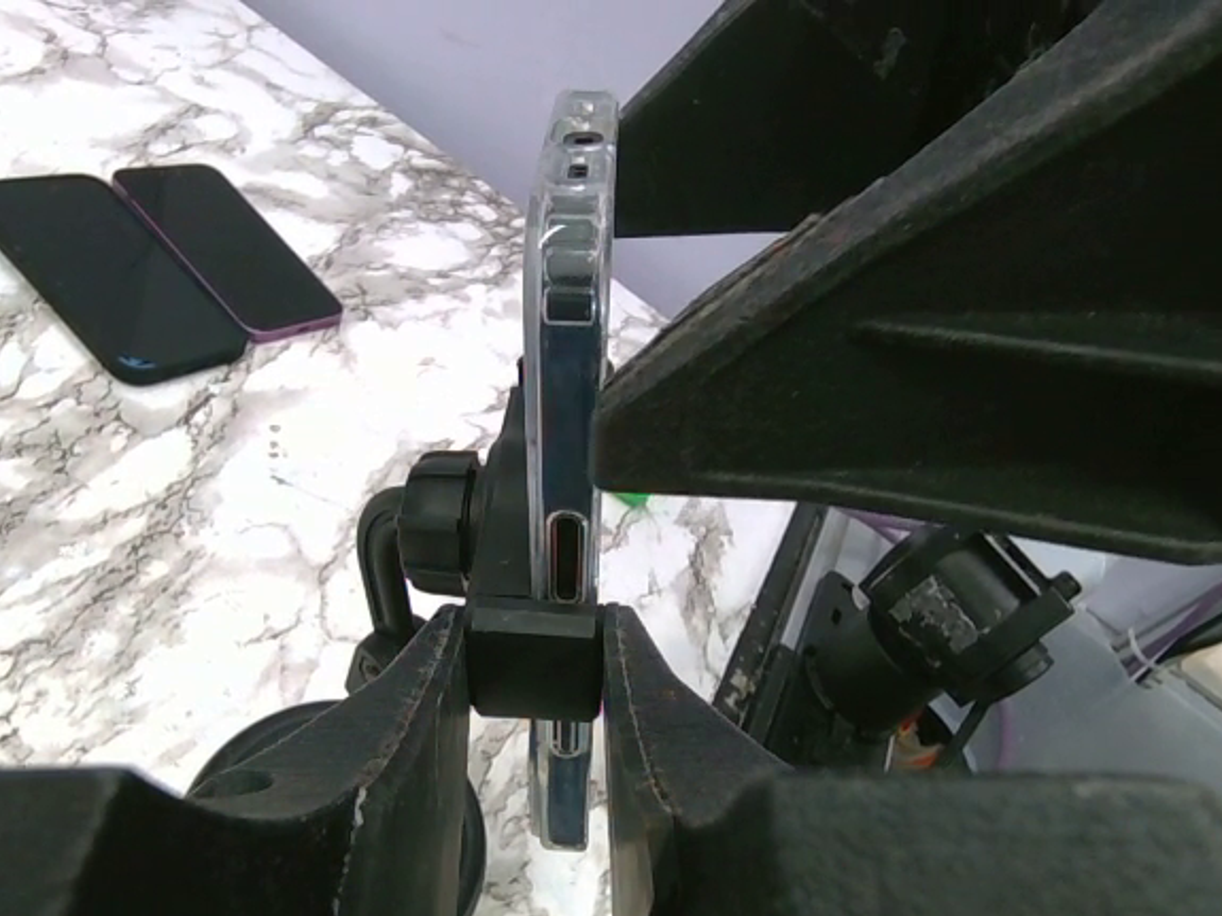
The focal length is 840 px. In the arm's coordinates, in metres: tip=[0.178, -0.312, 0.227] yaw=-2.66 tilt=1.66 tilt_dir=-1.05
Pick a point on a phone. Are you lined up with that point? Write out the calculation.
Phone: at (222, 239)
Where the gripper would land if lowered straight down: (538, 626)
Error right in the image ≈ -0.138 m
Error up in the image ≈ 0.381 m
Image right, in the arm's axes = (cos(yaw), sin(yaw)) = (cos(-2.66), sin(-2.66)) = (-0.886, -0.463)
Image up, in the arm's axes = (-sin(yaw), cos(yaw)) = (0.463, -0.886)
Move = error right × image right + error up × image up = -0.138 × (-0.886, -0.463) + 0.381 × (0.463, -0.886) = (0.299, -0.274) m
New position = tip + move = (0.178, -0.312) + (0.299, -0.274) = (0.477, -0.586) m
Length of the move = √(0.299² + (-0.274)²) = 0.406 m
Lined up (within 0.02 m)? 0.406 ≥ 0.02, so no
